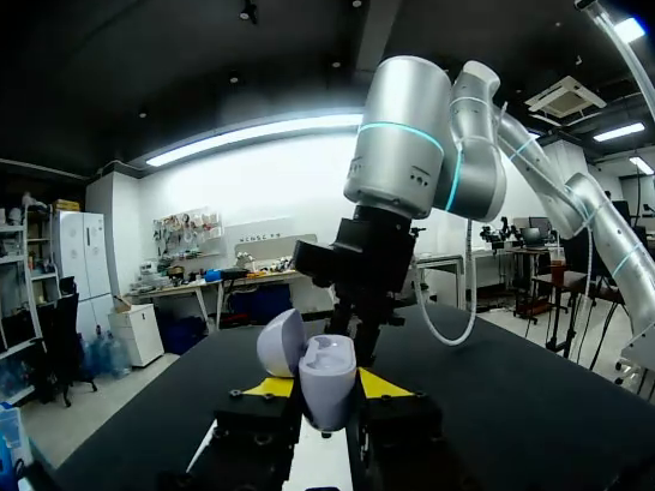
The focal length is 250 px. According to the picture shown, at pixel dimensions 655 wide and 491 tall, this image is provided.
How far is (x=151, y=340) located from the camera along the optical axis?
2122mm

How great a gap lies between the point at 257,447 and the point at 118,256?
377.6cm

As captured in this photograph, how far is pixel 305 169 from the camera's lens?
10.378ft

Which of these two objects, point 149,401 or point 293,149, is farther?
point 293,149

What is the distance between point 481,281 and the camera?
10.285ft

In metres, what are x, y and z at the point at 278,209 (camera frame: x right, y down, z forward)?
(-0.607, -0.458, 3.126)

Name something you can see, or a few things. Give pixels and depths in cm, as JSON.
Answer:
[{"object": "case", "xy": [326, 381], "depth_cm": 8.9}]

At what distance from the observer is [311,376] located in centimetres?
9.1

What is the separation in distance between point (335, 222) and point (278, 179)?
3.021ft

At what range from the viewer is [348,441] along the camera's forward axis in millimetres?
196

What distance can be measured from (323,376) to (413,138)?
219mm

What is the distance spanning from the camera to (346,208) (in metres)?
3.122

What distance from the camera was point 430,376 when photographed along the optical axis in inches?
12.01

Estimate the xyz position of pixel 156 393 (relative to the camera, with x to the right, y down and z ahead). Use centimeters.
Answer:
(-29.3, 23.6, 29.9)

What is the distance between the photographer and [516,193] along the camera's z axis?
306.5 centimetres

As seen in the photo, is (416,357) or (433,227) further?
(433,227)

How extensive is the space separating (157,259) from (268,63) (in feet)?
9.882

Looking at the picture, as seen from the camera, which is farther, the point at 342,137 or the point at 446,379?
the point at 342,137
